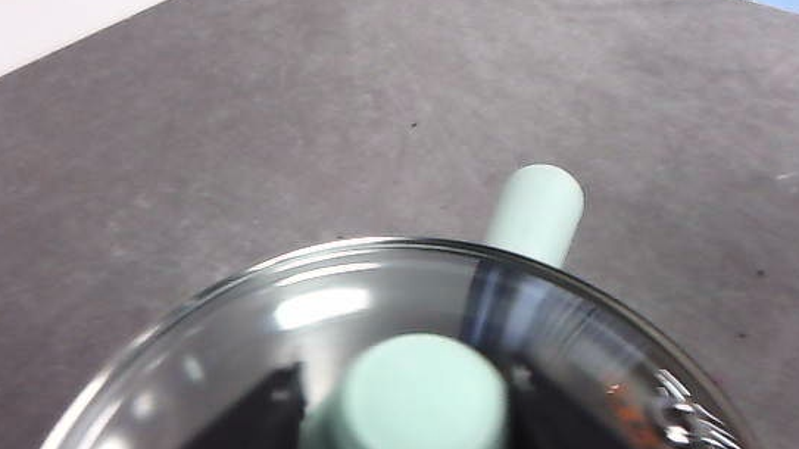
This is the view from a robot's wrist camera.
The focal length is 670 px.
### Approach-axis distance from fingertips to the lid located at (309, 308), please. Round it. Answer in a sentence.
The along-axis distance from the fingertips to the lid located at (309, 308) works out to 4 cm.

### Is the target, the lid located at (309, 308), left or right of where the fingers are? Answer in a sentence.
To reach the lid located at (309, 308), the hand has to go left.

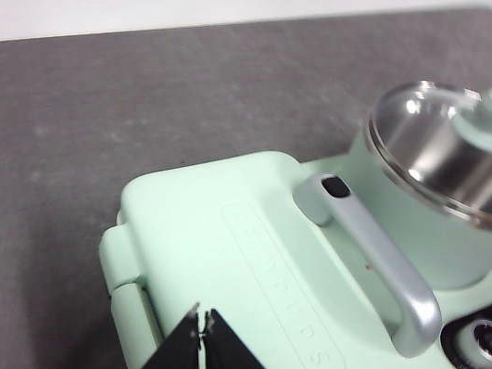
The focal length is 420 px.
### Approach-axis distance from fingertips to the lid located at (429, 132), please. Round it. Answer in a sentence.
The along-axis distance from the fingertips to the lid located at (429, 132) works out to 24 cm.

### Is the target, the lid located at (429, 132), left or right of where the fingers are? Answer in a sentence.
To reach the lid located at (429, 132), the hand has to go right.

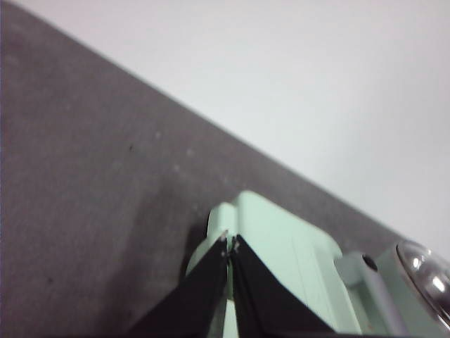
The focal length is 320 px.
### Approach-axis distance from fingertips to the lid located at (436, 270), please. Round it. Answer in a sentence.
The along-axis distance from the fingertips to the lid located at (436, 270) works out to 24 cm.

### Is the target, the lid located at (436, 270), left or right of where the fingers are? Answer in a sentence.
To reach the lid located at (436, 270), the hand has to go right.

